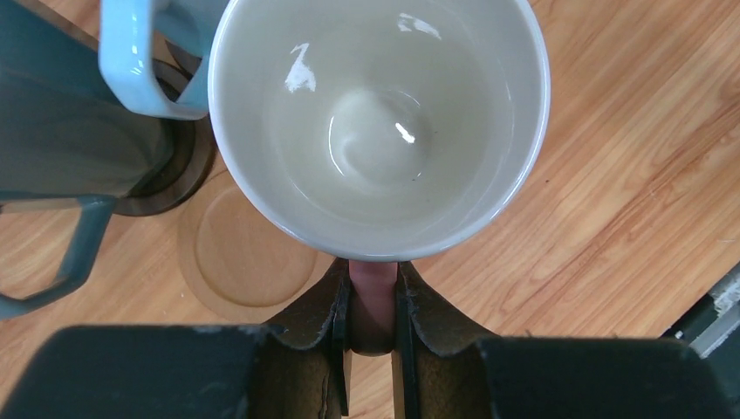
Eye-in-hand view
Are the camera and the surface at [677, 217] less than 40 centimeters apart? Return a boolean.
True
Distance from the surface at [76, 261] to the surface at [677, 217] (cm)? A rough figure will do. Leave out the unit.
30
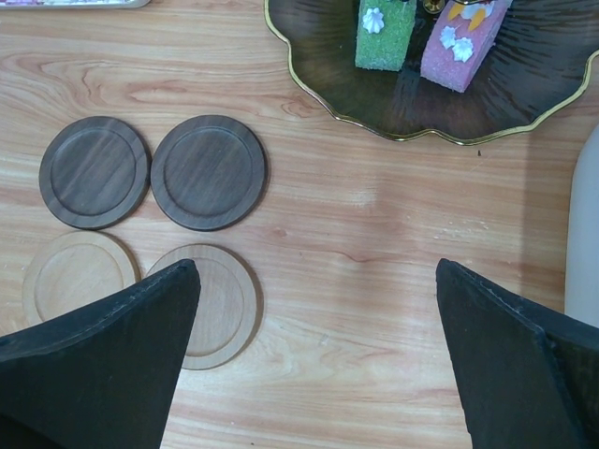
Are the camera and the surface at [36, 412] less than 12 centimeters apart? Return a boolean.
True
Distance from the surface at [36, 412] to the surface at [65, 70] (cm)? A rough figure will do. Leave out the unit.
35
